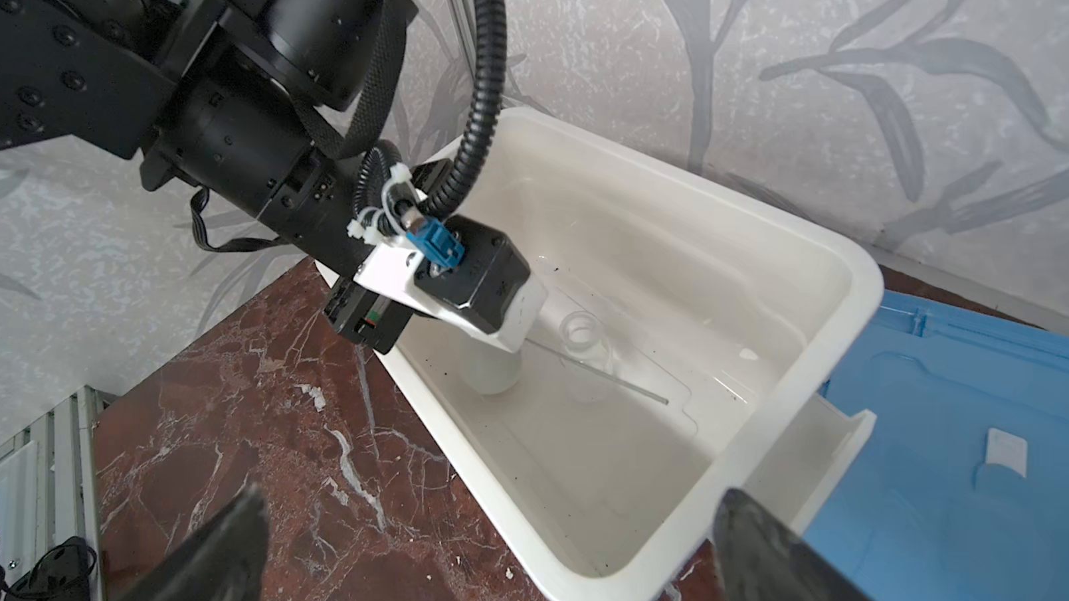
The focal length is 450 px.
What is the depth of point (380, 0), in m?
0.192
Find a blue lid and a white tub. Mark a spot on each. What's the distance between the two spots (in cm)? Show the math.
Blue lid: pixel (990, 554), depth ≈ 27.6 cm
White tub: pixel (729, 291), depth ≈ 32.8 cm
Difference across the image ≈ 19.9 cm
Depth difference = 32.8 - 27.6 = 5.2 cm
Distance = √(difference across the image² + depth difference²) = √(19.9² + 5.2²) = 20.6 cm
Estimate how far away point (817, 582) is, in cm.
6.7
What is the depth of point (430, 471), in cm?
40.8
